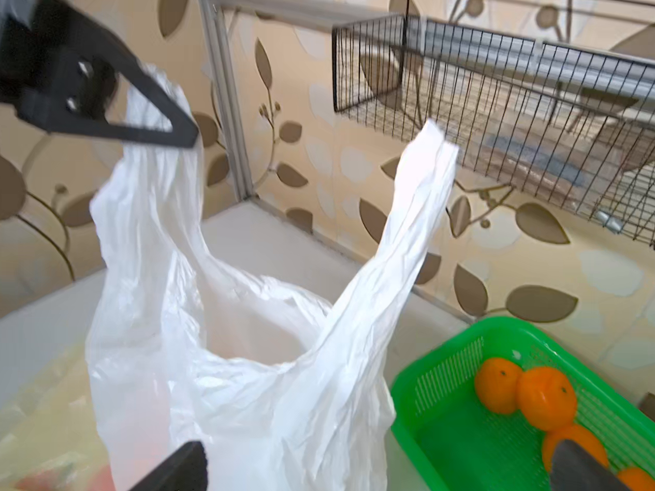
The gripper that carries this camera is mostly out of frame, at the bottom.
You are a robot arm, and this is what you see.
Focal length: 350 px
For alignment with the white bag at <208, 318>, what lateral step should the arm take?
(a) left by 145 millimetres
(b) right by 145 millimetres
a
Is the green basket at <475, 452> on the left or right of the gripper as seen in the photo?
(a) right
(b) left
a
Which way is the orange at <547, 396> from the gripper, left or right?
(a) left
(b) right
b
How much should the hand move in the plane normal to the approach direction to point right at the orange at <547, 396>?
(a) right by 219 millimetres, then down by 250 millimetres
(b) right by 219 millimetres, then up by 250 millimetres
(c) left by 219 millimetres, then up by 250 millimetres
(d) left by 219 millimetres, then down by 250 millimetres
a
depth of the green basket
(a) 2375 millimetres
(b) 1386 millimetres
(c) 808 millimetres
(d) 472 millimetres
d
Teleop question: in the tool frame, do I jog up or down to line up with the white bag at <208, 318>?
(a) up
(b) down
b
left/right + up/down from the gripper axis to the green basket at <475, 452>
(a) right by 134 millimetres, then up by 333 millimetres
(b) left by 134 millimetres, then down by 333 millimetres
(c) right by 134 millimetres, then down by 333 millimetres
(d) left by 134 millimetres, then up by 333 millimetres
c
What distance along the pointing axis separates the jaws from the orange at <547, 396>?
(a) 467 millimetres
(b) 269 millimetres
b
